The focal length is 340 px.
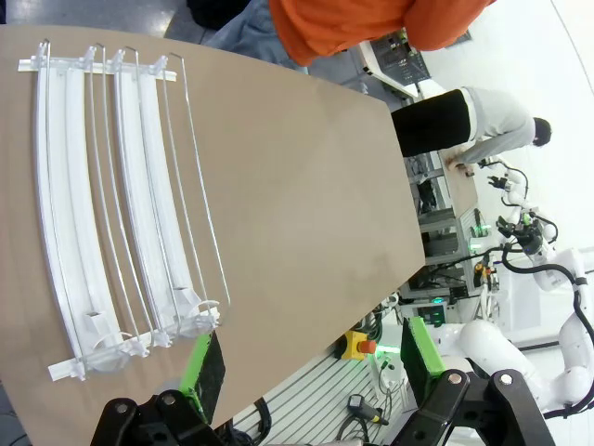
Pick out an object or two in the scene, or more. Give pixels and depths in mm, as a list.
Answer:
- dispenser (122, 203): 379 mm

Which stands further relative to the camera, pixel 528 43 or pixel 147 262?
pixel 528 43

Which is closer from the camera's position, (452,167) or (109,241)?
(109,241)

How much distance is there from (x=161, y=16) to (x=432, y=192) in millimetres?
2933

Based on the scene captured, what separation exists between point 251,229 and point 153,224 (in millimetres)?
175

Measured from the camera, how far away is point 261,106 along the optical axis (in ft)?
2.00

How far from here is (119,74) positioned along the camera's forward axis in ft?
1.26

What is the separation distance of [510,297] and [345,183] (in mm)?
2118

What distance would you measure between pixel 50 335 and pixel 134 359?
0.358ft

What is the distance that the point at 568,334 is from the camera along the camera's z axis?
28.14 inches

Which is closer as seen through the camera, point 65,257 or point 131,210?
point 65,257

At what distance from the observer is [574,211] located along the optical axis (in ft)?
9.05

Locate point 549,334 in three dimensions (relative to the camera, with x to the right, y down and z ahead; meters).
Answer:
(2.923, 1.218, 2.999)

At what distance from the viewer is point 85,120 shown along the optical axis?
348 mm

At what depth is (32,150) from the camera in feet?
0.96

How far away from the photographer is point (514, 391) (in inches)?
3.17

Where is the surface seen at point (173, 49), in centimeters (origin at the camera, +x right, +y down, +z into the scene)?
(-20.2, -29.0, 46.8)

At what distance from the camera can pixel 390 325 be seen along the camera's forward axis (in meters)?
1.05
